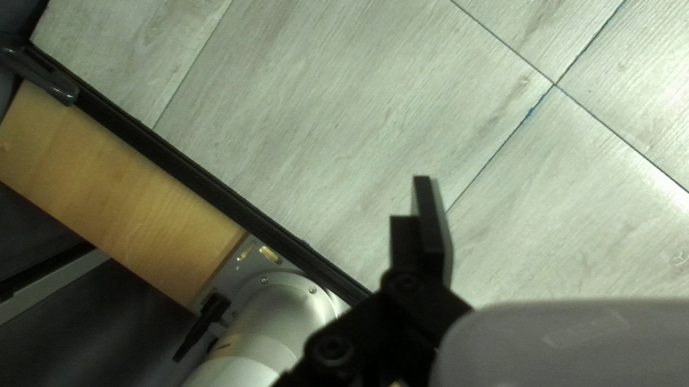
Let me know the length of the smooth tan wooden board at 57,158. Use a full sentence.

End to end, the smooth tan wooden board at 57,158 spans about 0.284 m.

